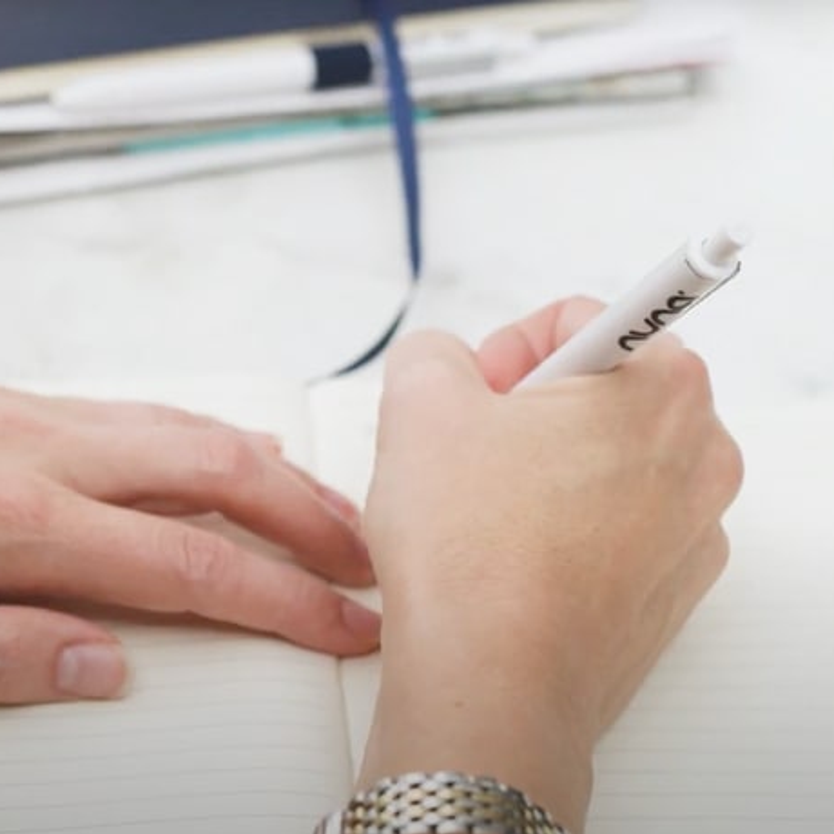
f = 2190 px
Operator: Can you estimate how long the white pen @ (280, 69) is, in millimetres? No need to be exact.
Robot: about 135mm
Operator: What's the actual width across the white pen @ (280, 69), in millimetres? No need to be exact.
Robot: about 13mm
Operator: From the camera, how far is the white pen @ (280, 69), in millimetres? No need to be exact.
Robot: about 609mm
